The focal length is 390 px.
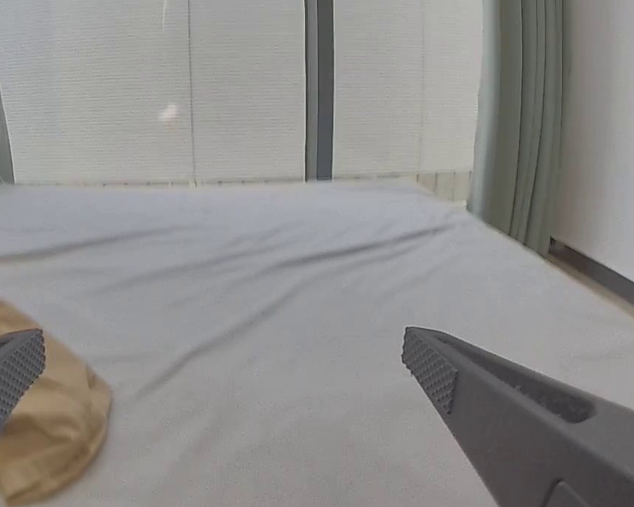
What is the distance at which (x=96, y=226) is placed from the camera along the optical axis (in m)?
0.96

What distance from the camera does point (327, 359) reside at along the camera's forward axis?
0.61 metres

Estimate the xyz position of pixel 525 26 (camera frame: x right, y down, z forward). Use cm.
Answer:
(92.6, -86.2, 138.0)

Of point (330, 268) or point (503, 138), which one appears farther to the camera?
point (503, 138)

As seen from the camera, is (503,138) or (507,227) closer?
(503,138)

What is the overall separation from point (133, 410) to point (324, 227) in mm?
722

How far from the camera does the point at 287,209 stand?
120.8cm

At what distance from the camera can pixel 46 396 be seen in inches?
15.05

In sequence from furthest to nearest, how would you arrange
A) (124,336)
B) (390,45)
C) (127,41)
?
1. (390,45)
2. (127,41)
3. (124,336)

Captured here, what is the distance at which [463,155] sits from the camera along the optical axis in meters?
1.68

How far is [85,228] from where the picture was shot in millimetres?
939

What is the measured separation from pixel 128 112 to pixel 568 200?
1.97 meters

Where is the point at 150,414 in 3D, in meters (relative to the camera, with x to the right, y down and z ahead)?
(-0.202, 0.218, 0.473)

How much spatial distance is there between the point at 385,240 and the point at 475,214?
2.792 ft

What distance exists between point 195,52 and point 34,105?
0.72 metres

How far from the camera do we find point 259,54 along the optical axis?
4.574ft

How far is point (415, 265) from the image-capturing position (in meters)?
0.91

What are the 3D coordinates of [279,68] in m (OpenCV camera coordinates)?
(-0.133, -0.735, 1.439)

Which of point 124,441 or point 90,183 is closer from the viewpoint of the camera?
point 124,441

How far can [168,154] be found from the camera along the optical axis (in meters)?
1.46

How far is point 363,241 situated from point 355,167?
66.0 cm

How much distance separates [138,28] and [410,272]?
1308mm

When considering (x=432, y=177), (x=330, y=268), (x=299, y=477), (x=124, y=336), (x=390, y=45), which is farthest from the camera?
(x=432, y=177)
